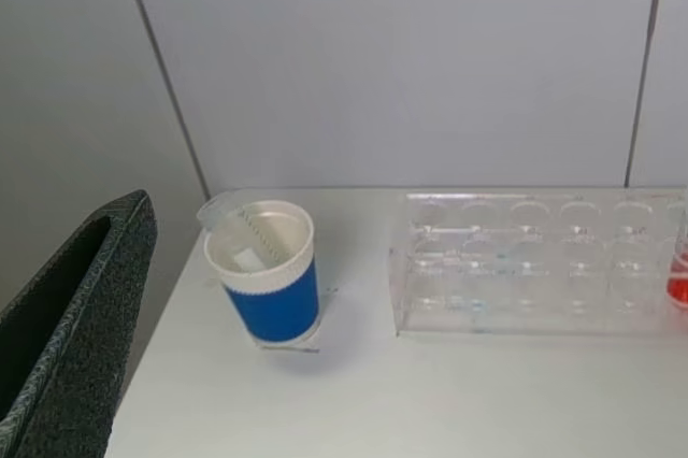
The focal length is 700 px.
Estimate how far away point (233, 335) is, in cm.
57.6
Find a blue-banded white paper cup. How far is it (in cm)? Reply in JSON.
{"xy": [272, 292], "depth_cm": 50.1}
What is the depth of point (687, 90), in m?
0.56
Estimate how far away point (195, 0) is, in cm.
57.7
